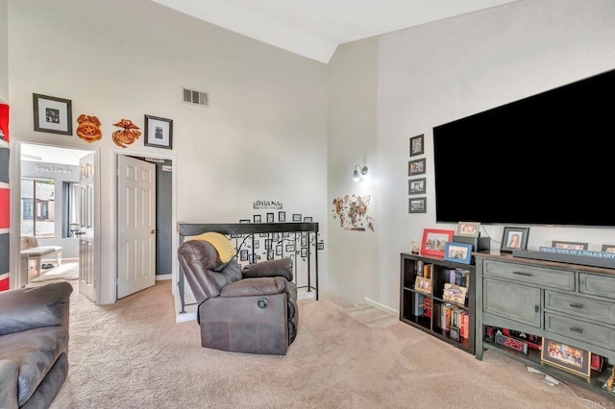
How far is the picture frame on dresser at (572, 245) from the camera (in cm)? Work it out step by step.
Endpoints: (551, 244), (588, 246)
Physical size ~ 26.8 cm
Size in pixels = sqrt((588 - 551)**2 + (246 - 244)**2) = 37 px
Focal length ~ 270 px
Depth = focal length * physical size / size in pixels = 270 * 26.8 / 37 = 195.6 cm
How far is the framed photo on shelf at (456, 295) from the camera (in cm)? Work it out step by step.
Endpoints: (442, 291), (467, 296)
Physical size ~ 22.6 cm
Size in pixels = sqrt((467 - 442)**2 + (296 - 291)**2) = 25 px
Depth = focal length * physical size / size in pixels = 270 * 22.6 / 25 = 244.1 cm
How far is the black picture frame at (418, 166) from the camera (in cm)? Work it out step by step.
Endpoints: (417, 158), (417, 175)
Physical size ~ 19.4 cm
Size in pixels = 175 - 158 = 17 px
Depth = focal length * physical size / size in pixels = 270 * 19.4 / 17 = 308.1 cm
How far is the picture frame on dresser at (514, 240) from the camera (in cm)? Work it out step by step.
Endpoints: (501, 239), (528, 239)
Physical size ~ 21.7 cm
Size in pixels = 528 - 501 = 27 px
Depth = focal length * physical size / size in pixels = 270 * 21.7 / 27 = 217.0 cm
